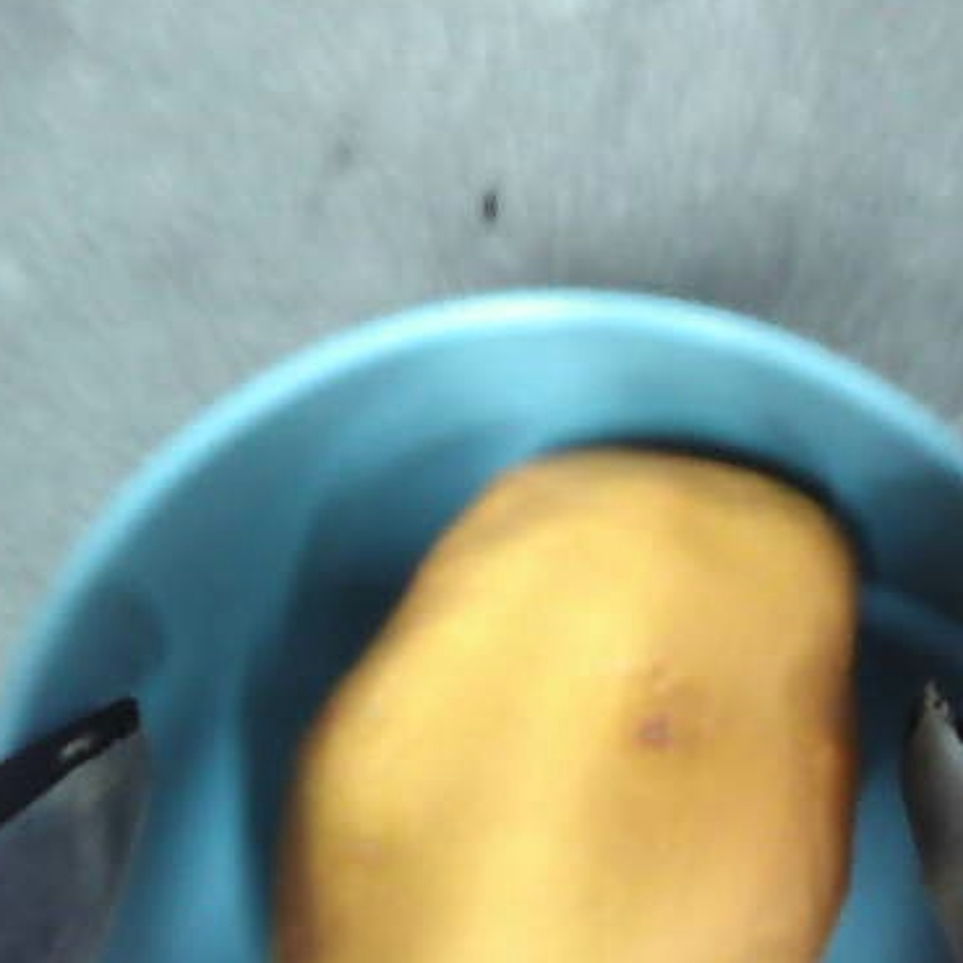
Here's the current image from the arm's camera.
Vertically, in the tool's frame, how far is it from the tool tip's line to the blue bowl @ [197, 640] in cm?
=> Roughly 0.6 cm up.
How far from the tips of my gripper is the golden-brown potato in cm?
=> I'd put it at 1.8 cm.
How far laterally do the gripper fingers have to travel to be aligned with the blue bowl in cm?
=> Probably 3.9 cm left.
how far ahead of the gripper tips is the blue bowl along its axis
Report lengths in cm.
=> Approx. 1.0 cm.
